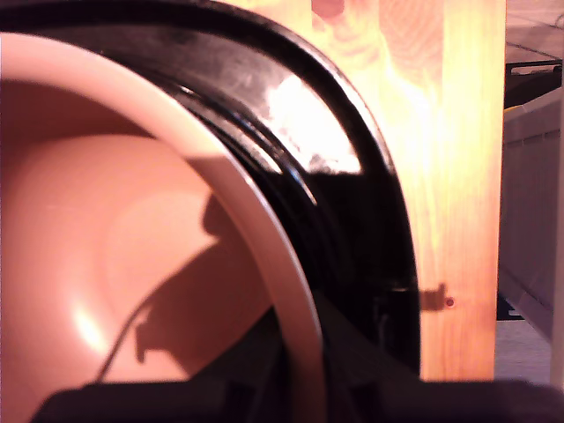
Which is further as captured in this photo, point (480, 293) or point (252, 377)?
point (480, 293)

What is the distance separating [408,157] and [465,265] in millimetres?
79

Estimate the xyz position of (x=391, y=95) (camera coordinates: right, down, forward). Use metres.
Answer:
(0.066, -0.071, 0.249)

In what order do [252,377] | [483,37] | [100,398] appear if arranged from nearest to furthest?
[100,398] → [252,377] → [483,37]

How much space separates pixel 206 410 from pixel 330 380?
0.046 meters

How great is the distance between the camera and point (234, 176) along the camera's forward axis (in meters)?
0.090

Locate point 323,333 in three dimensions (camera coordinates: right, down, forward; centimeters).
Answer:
(1.0, 3.1, 10.0)

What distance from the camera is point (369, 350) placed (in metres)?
0.090

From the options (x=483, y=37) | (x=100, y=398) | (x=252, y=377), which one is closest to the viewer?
(x=100, y=398)

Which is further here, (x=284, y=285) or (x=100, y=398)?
(x=284, y=285)

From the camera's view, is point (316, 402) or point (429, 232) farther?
point (429, 232)

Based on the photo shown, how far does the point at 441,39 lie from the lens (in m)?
0.245

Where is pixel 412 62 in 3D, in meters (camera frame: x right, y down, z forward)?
(0.079, -0.091, 0.247)

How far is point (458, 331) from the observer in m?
0.261

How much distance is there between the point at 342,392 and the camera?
0.269ft

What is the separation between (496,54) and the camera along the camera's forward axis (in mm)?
245

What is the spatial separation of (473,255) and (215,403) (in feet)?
0.786

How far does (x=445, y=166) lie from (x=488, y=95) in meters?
0.050

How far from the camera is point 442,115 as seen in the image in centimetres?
24.9

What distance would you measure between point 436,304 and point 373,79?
0.150 meters

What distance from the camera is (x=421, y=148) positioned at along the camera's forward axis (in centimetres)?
25.1

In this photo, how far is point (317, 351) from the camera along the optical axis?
9.7cm
